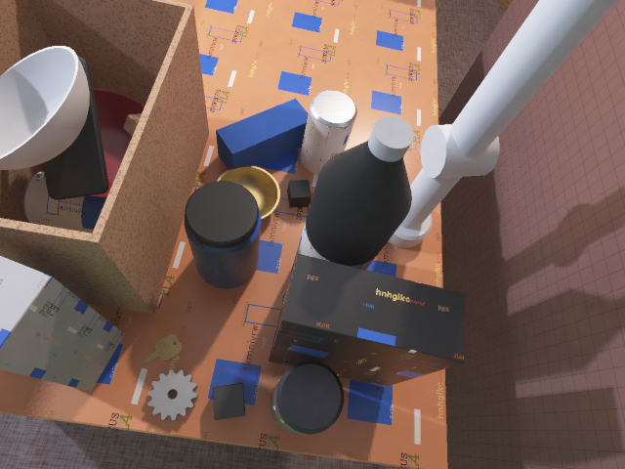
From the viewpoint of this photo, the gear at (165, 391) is 46cm away.
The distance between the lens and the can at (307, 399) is 38cm.
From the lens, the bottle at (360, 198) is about 32cm away.
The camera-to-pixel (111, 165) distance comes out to 51cm.
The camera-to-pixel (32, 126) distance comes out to 43cm.
